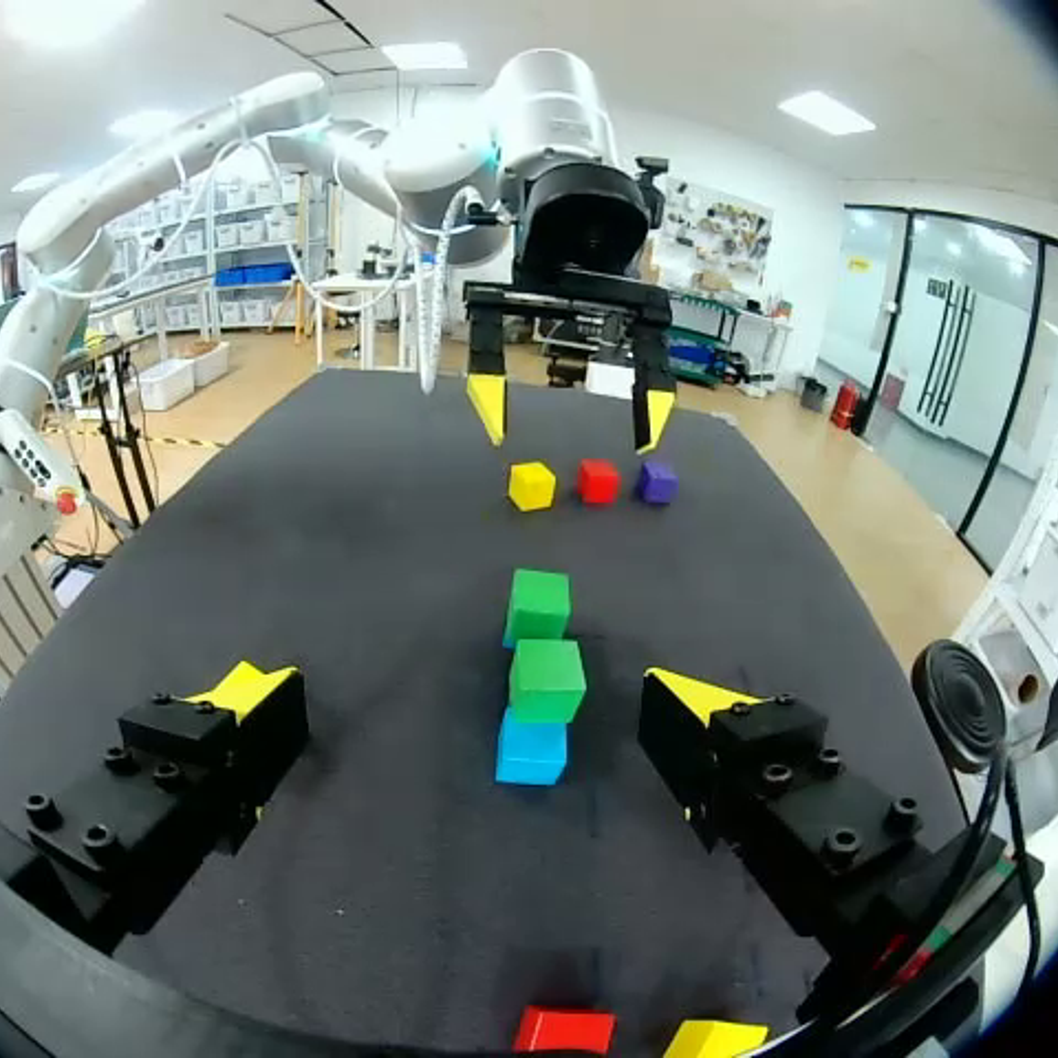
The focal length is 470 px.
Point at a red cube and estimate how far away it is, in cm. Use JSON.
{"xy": [600, 479], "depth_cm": 42.6}
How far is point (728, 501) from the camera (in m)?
0.470
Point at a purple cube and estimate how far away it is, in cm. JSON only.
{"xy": [660, 479], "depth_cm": 43.6}
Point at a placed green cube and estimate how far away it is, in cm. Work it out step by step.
Pixel: (536, 616)
Edge pixels: (507, 606), (570, 615)
Size in pixels = sqrt((570 - 507)^2 + (615 - 606)^2) = 64 px
Real size: about 3.3 cm
Distance = focal length * real size / size in pixels = 470 * 3.3 / 64 = 24.2 cm
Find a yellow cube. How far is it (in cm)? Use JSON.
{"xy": [532, 479], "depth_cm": 40.9}
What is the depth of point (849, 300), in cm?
334.3
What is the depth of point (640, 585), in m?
0.345
